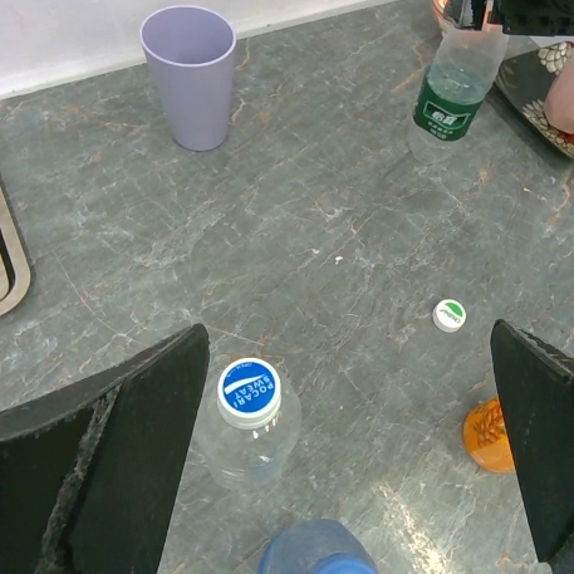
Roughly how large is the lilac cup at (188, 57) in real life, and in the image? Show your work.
Actual size ≈ 14.3 cm
Opposite edges: (188, 5), (188, 148)
Size in pixels = 148 − 5 = 143 px
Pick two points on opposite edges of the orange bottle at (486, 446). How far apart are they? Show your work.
Actual size ≈ 5.8 cm
Opposite edges: (478, 406), (492, 470)
Size in pixels = √((492 − 478)² + (470 − 406)²) = 66 px
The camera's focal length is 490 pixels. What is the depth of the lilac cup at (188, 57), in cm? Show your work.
Depth = focal length × actual size ÷ size in pixels = 490 × 14.3 ÷ 143 = 49.0 cm
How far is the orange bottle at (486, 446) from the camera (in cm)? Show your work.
Depth = focal length × actual size ÷ size in pixels = 490 × 5.8 ÷ 66 = 43.1 cm
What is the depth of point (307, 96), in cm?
62.8
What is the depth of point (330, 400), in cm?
44.8
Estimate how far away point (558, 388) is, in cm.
10.2
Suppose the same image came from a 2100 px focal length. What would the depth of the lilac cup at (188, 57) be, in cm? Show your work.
Depth = focal length × actual size ÷ size in pixels = 2100 × 14.3 ÷ 143 = 210.0 cm
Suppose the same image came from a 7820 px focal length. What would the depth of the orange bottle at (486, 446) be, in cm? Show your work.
Depth = focal length × actual size ÷ size in pixels = 7820 × 5.8 ÷ 66 = 687.2 cm
